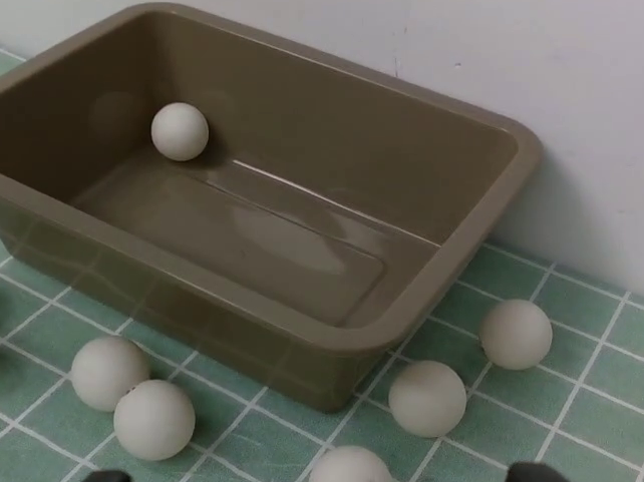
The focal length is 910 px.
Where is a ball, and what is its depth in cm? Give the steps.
Pixel: (516, 334)
Opposite edges: (479, 334), (552, 334)
Apparent span = 552 − 479 = 73 px
Actual span ≈ 3.4 cm
Depth = focal length × actual span ÷ apparent span = 910 × 3.4 ÷ 73 = 42.4 cm
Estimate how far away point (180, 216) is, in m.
0.531
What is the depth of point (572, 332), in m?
0.468
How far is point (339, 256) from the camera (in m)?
0.508
